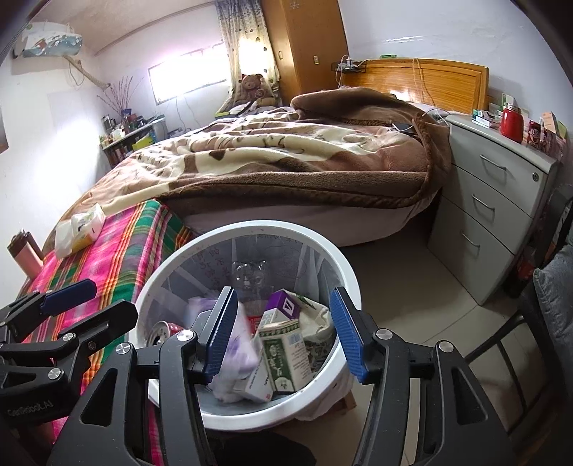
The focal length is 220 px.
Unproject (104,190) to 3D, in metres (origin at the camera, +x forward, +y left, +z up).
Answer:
(0.776, 0.833, 0.229)

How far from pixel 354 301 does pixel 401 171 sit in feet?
1.597

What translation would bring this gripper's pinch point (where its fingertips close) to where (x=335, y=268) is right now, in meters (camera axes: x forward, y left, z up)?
(0.083, -0.052, 0.007)

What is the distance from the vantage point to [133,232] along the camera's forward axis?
34.0cm

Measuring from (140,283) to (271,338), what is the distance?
7.67 inches

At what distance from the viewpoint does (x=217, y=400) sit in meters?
0.168

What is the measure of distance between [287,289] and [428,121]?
2.370 ft

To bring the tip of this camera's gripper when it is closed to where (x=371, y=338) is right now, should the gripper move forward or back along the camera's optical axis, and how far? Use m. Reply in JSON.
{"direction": "back", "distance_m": 0.053}

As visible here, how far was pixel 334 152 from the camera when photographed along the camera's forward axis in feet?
1.936

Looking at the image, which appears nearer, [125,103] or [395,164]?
[395,164]

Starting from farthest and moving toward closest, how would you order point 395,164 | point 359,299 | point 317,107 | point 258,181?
point 317,107
point 395,164
point 258,181
point 359,299

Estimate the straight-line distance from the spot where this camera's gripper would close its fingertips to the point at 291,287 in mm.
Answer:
172

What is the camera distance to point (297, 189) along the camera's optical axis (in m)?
0.497

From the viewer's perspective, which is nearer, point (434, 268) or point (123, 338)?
point (123, 338)

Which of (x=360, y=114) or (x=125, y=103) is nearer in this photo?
(x=360, y=114)

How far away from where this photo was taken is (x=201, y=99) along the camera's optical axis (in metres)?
2.096

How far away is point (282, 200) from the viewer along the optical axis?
50.5cm

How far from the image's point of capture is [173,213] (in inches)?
19.11

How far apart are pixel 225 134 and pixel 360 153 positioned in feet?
1.882

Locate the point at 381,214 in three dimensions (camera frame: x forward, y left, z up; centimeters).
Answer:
(55.0, -27.0, 6.4)

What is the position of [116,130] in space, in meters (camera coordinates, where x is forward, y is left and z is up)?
(1.729, 1.828, 1.201)

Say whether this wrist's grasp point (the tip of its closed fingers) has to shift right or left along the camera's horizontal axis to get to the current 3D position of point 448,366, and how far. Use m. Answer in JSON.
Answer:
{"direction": "right", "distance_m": 0.060}

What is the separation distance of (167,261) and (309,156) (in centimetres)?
50.5

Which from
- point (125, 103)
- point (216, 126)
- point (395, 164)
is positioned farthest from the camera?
point (125, 103)

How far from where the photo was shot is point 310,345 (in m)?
0.220

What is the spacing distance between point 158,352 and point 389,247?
973 mm

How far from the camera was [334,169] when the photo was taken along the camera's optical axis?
57.5cm
